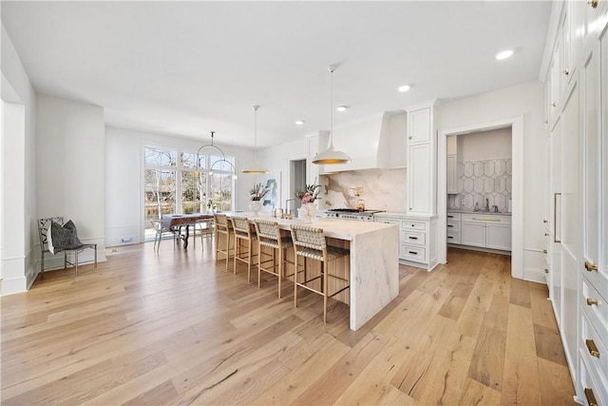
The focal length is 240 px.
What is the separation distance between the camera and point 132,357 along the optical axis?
180cm

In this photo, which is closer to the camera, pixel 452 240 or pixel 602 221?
pixel 602 221

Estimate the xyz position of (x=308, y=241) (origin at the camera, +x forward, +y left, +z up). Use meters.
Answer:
(2.46, -0.04, -0.39)

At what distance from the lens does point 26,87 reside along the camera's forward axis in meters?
3.10

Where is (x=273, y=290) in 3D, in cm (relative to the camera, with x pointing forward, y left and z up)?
(303, 39, -110)

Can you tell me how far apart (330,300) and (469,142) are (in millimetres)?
4924

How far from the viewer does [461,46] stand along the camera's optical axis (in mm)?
2490

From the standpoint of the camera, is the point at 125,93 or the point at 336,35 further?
the point at 125,93

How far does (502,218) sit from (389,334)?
407 centimetres

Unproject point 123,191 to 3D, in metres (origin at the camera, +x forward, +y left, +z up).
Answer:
(5.75, 4.29, 0.27)

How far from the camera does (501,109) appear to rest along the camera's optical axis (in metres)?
3.53

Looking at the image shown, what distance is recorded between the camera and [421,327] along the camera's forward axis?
2.20m

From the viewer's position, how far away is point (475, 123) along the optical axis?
12.3ft

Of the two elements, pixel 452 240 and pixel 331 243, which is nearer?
pixel 331 243

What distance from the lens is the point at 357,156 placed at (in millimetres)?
4922

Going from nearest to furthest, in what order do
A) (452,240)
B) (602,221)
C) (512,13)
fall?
(602,221), (512,13), (452,240)

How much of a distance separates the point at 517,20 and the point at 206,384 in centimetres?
381

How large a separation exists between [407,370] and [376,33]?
9.34 feet

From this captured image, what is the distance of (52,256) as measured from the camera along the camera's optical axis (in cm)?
379

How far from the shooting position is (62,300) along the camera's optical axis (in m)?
2.71

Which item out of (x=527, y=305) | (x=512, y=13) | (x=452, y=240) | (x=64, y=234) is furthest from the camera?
(x=452, y=240)

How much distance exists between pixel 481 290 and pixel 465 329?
1.13 m

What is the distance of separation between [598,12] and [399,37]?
1.55 m
